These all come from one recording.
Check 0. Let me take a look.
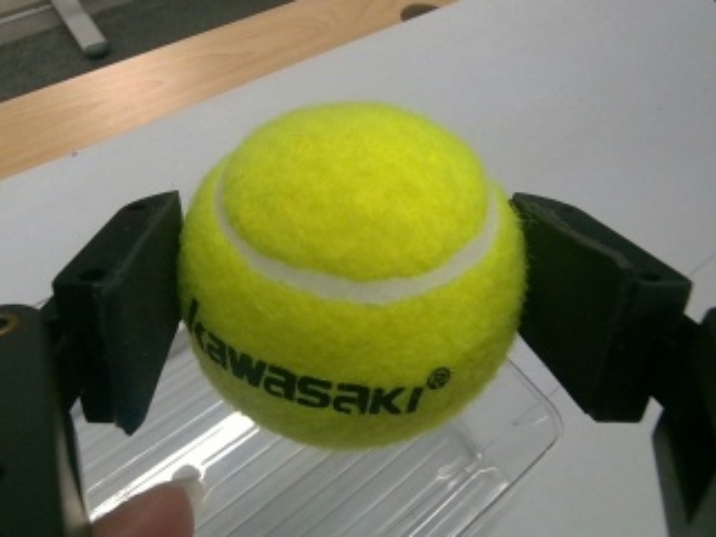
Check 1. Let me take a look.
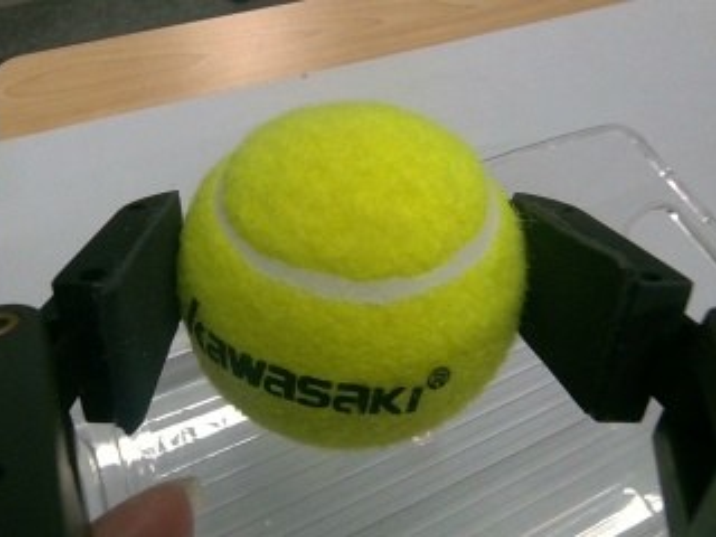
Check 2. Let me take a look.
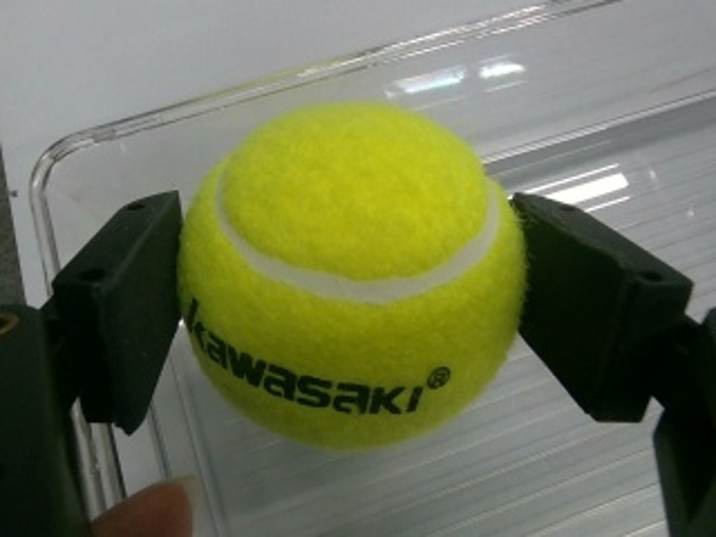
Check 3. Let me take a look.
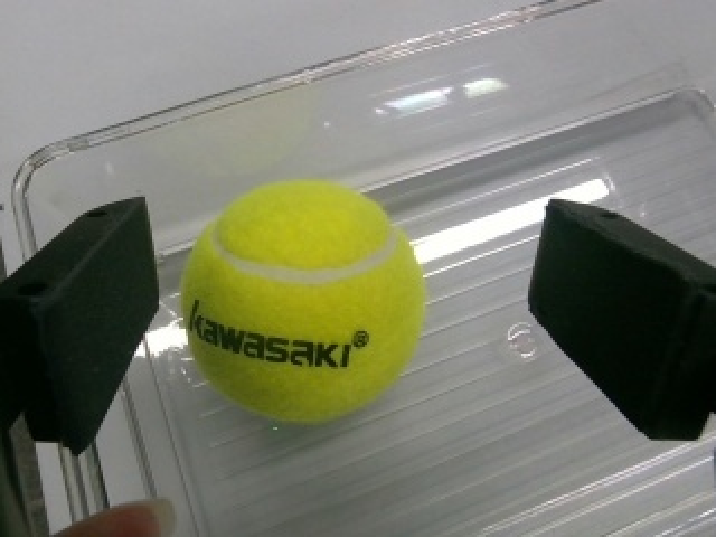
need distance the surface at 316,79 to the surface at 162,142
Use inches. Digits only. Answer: 2.7
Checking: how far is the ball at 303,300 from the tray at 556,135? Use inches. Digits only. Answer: 5.9
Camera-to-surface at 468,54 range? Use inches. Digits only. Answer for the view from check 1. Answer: 13.8
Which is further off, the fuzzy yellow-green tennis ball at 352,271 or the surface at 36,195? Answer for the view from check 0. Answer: surface at 36,195
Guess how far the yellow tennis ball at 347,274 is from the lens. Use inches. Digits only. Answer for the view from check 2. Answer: 3.1
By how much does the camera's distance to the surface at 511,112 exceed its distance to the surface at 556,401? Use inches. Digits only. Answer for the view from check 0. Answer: 4.6
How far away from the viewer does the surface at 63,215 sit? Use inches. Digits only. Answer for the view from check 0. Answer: 11.3
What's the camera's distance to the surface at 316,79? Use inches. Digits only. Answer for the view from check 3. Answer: 7.9
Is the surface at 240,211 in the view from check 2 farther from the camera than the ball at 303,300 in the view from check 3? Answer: No.
